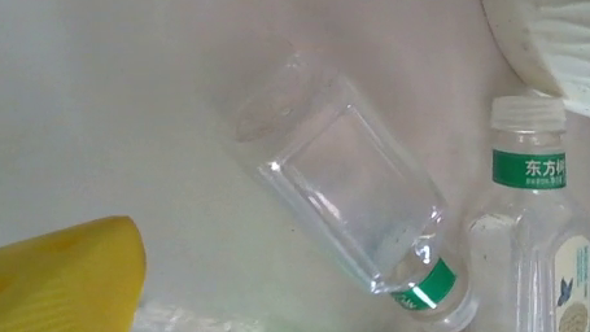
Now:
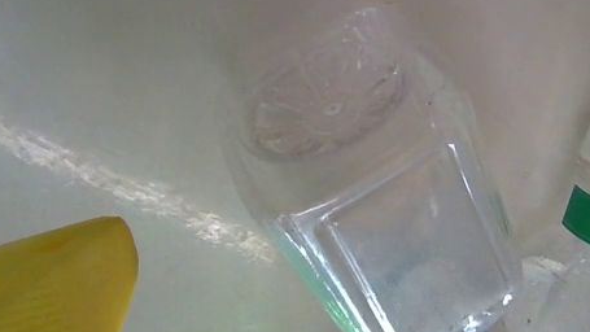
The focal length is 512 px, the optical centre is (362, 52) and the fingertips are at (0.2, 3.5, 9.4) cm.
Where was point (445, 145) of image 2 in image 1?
[345, 106]
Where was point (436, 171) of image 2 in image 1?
[346, 125]
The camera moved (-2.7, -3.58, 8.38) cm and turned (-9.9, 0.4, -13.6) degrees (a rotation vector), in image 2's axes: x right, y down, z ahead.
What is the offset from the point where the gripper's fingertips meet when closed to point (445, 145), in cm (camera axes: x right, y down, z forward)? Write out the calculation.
Match in image 1: (345, 106)
Lens distortion: small
Without the rotation = (345, 106) rotated by (9.9, -0.4, 13.6) degrees = (340, 12)
Disparity in y = 12 − 145 = -133 px
Pixels from centre = 12 − 52 = -40 px
Depth = (focal length × move down − pixels from centre × move ahead) ÷ disparity = (512 × (-3.58) − (-40) × 8.38) ÷ (-133) = (-1832.96 − (-335.2)) ÷ (-133) = -1497.76 ÷ (-133) = 11.3 cm
Right of the camera = (x − centre x) × depth ÷ focal length = (445 − 362) × 11.3 ÷ 512 = 1.8 cm
Down from the camera = (y − centre y) × depth ÷ focal length = (145 − 52) × 11.3 ÷ 512 = 2.1 cm
Offset = (right, down, depth) − fingertips = (1.8, 2.1, 11.3) − (0.2, 3.5, 9.4) = (1.6, -1.4, 1.9) cm
Between the fingers? no
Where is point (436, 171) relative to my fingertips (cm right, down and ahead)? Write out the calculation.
Match in image 1: (346, 125)
Lens distortion: small
Without the rotation = (346, 125) rotated by (9.9, -0.4, 13.6) degrees = (336, 31)
Disparity in y = 31 − 171 = -140 px
Pixels from centre = 31 − 52 = -21 px
Depth = (focal length × move down − pixels from centre × move ahead) ÷ disparity = (512 × (-3.58) − (-21) × 8.38) ÷ (-140) = (-1832.96 − (-175.98)) ÷ (-140) = -1656.98 ÷ (-140) = 11.8 cm
Right of the camera = (x − centre x) × depth ÷ focal length = (436 − 362) × 11.8 ÷ 512 = 1.7 cm
Down from the camera = (y − centre y) × depth ÷ focal length = (171 − 52) × 11.8 ÷ 512 = 2.7 cm
Offset = (right, down, depth) − fingertips = (1.7, 2.7, 11.8) − (0.2, 3.5, 9.4) = (1.5, -0.8, 2.4) cm
Between the fingers? no
